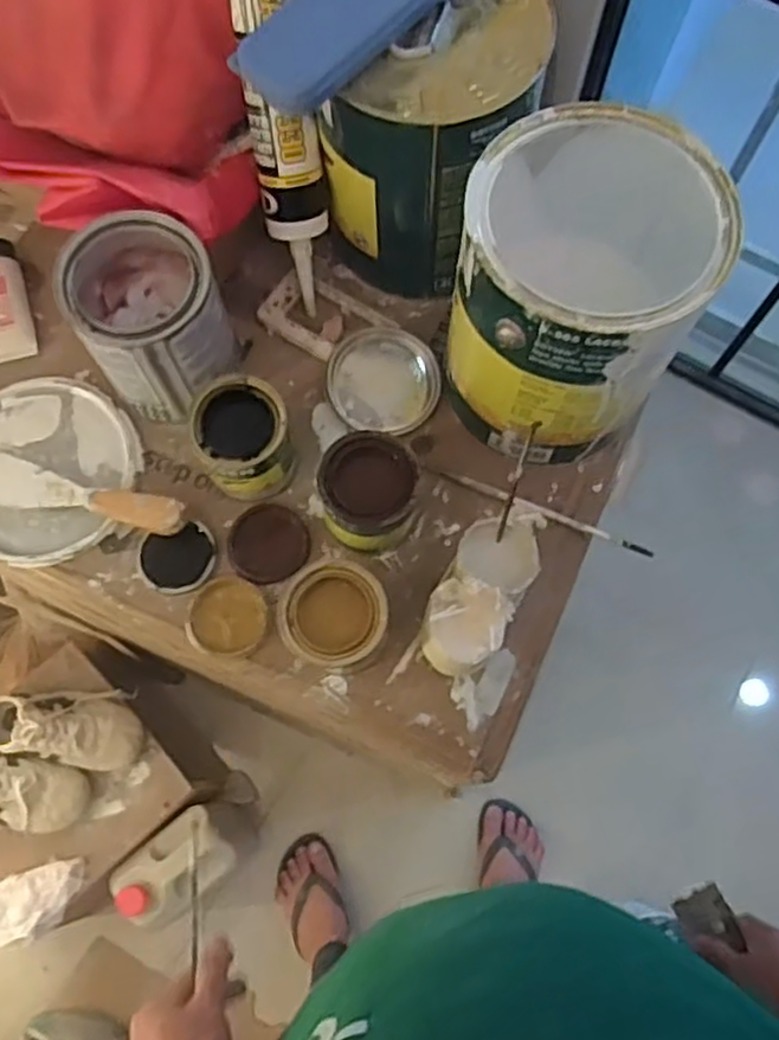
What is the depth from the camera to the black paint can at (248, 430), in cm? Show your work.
Edge pixels: (243, 374), (243, 501)
Real size across the line of sight ~ 9.5 cm
Size in pixels = 501 - 374 = 127 px
Focal length ~ 810 px
Depth = focal length * real size / size in pixels = 810 * 9.5 / 127 = 60.6 cm
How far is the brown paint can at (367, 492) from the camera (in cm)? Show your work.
Edge pixels: (367, 431), (367, 552)
Real size across the line of sight ~ 8.9 cm
Size in pixels = 552 - 431 = 121 px
Depth = focal length * real size / size in pixels = 810 * 8.9 / 121 = 59.6 cm
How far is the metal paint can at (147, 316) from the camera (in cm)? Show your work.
Edge pixels: (67, 242), (187, 418)
Real size across the line of sight ~ 16.1 cm
Size in pixels = sqrt((187 - 67)**2 + (418 - 242)**2) = 213 px
Depth = focal length * real size / size in pixels = 810 * 16.1 / 213 = 61.2 cm
